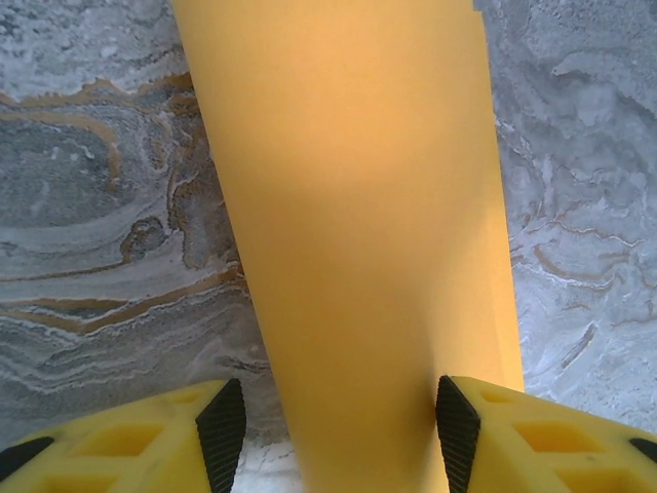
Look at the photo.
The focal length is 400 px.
From the fingertips, the distance to the orange-yellow paper near [347, 108] comes to six centimetres.
